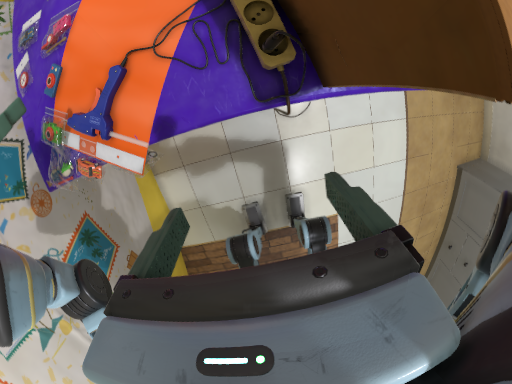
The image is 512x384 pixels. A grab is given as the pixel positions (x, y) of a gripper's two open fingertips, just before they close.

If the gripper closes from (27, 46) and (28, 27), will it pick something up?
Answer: Yes

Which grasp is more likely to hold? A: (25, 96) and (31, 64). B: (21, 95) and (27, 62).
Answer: B

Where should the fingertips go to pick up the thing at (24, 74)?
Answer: [[21, 94], [29, 64]]

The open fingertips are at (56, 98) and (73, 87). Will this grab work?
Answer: No

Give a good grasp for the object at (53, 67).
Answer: [[45, 95], [65, 63]]

